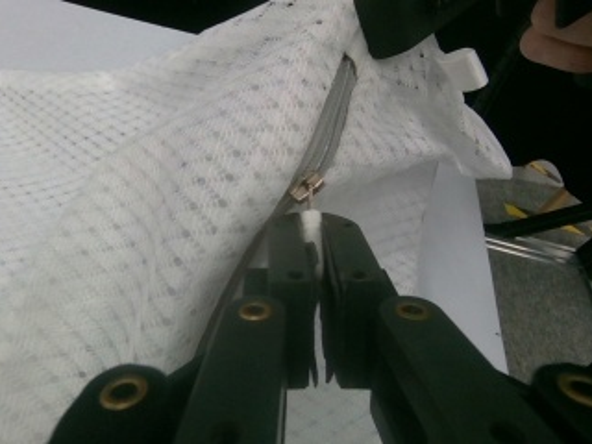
Question: Tell me the distance from the camera to the brass slider at (306,189).
Answer: Around 0.117 m.

Question: What is the direct line distance between the point at (424,302) and the point at (522,126)?
Answer: Around 1.383 m.

Question: Give me the range from the camera to the point at (424,302).
Answer: Around 0.073 m.

Question: Quick one: the point at (69,326) nearer the lens than the point at (522,126)? Write 1 for yes and 0 for no.
Answer: 1

Question: The point at (39,113) — depth?
Answer: Around 0.215 m.

Question: What is the distance between the camera and the point at (39,322)?
Answer: Around 0.144 m.

Question: Could you figure out which of the point at (263,293) and the point at (13,372) is farther away?
Answer: The point at (13,372).

Question: distance between the point at (39,322) and the brass slider at (306,189)?
Answer: Around 0.113 m.

